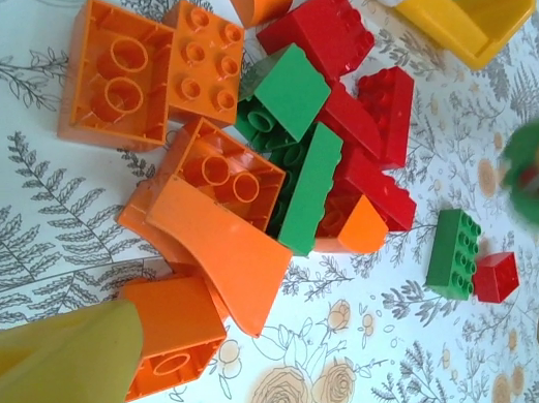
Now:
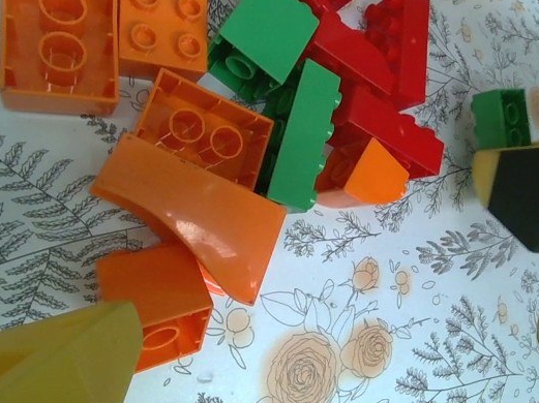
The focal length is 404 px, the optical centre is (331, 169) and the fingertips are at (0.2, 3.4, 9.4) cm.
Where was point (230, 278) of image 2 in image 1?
[243, 312]
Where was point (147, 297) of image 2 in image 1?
[163, 324]
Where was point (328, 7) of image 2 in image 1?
[337, 79]
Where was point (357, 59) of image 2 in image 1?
[356, 125]
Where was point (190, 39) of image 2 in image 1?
[226, 94]
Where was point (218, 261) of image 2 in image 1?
[235, 296]
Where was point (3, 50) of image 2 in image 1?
[77, 89]
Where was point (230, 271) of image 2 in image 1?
[243, 306]
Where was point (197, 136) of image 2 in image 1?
[223, 180]
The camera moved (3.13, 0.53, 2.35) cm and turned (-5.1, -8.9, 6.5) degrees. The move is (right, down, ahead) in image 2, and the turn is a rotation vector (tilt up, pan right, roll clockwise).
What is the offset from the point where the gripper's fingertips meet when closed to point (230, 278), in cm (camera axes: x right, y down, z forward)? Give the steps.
Same point in image 1: (243, 312)
Lens distortion: small
Without the rotation = (243, 312) rotated by (5.1, 8.9, -6.5) degrees = (322, 276)
Parallax in x = 322 − 230 = 92 px
Pixels from centre = 322 − 331 = -9 px
Depth = (focal length × move right − pixels from centre × move ahead) ÷ parallax = (404 × 3.13 − (-9) × 2.35) ÷ 92 = (1264.52 − (-21.15)) ÷ 92 = 1285.67 ÷ 92 = 14.0 cm
Right of the camera = (x − centre x) × depth ÷ focal length = (230 − 331) × 14.0 ÷ 404 = -3.5 cm
Down from the camera = (y − centre y) × depth ÷ focal length = (278 − 169) × 14.0 ÷ 404 = 3.8 cm
Offset = (right, down, depth) − fingertips = (-3.5, 3.8, 14.0) − (0.2, 3.4, 9.4) = (-3.7, 0.4, 4.6) cm
Between the fingers? no
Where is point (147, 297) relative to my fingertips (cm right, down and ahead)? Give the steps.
Same point in image 1: (163, 324)
Lens distortion: small
Without the rotation = (163, 324) rotated by (5.1, 8.9, -6.5) degrees = (251, 291)
Parallax in x = 251 − 147 = 104 px
Pixels from centre = 251 − 331 = -80 px
Depth = (focal length × move right − pixels from centre × move ahead) ÷ parallax = (404 × 3.13 − (-80) × 2.35) ÷ 104 = (1264.52 − (-188)) ÷ 104 = 1452.52 ÷ 104 = 14.0 cm
Right of the camera = (x − centre x) × depth ÷ focal length = (147 − 331) × 14.0 ÷ 404 = -6.4 cm
Down from the camera = (y − centre y) × depth ÷ focal length = (297 − 169) × 14.0 ÷ 404 = 4.4 cm
Offset = (right, down, depth) − fingertips = (-6.4, 4.4, 14.0) − (0.2, 3.4, 9.4) = (-6.6, 1.0, 4.6) cm
Between the fingers? no
